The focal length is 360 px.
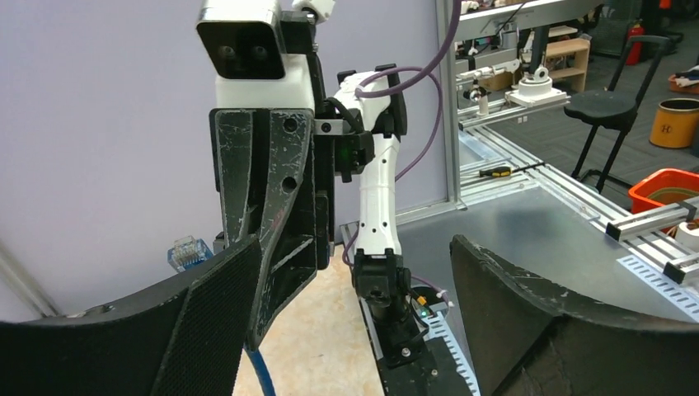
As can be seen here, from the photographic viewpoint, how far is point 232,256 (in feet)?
0.381

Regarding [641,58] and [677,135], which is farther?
[641,58]

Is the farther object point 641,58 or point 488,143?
point 641,58

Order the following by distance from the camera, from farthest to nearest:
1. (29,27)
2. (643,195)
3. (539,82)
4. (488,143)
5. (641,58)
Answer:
(641,58) > (643,195) > (539,82) > (488,143) > (29,27)

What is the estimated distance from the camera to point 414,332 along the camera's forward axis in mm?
582

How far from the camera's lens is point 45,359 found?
49mm

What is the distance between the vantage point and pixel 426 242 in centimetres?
79.0

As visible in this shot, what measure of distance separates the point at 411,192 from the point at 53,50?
29.82 inches

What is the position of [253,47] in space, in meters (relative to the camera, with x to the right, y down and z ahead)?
(-0.054, -0.080, 0.188)

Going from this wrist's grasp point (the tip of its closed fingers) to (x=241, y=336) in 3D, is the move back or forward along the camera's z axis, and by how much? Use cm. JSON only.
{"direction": "back", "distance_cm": 2.5}

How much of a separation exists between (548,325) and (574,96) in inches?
84.84

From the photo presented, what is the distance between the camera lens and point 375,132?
1.870ft

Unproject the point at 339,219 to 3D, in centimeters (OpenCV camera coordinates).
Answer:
(-4.0, 5.2, 89.5)

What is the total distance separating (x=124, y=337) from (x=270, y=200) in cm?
12.5

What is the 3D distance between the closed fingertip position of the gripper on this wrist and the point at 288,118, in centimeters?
8.3

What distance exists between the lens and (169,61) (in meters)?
0.650

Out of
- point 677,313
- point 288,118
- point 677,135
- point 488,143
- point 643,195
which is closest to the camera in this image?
point 288,118

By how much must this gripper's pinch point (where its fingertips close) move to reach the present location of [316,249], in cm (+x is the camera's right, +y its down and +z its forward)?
(-2.4, 1.3, 7.4)

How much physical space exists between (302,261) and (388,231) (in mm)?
339

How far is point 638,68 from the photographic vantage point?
3.717m

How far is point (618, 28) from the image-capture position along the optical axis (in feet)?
14.087

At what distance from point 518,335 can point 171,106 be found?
0.748 metres

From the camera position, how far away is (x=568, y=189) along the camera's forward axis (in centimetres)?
85.4

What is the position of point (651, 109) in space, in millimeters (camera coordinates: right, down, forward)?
(2604, -780, 3092)

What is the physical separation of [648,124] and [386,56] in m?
3.195

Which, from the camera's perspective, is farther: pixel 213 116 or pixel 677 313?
pixel 677 313

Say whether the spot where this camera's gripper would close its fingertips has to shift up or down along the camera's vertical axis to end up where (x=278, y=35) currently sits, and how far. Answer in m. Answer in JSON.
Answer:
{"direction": "up", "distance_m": 0.104}
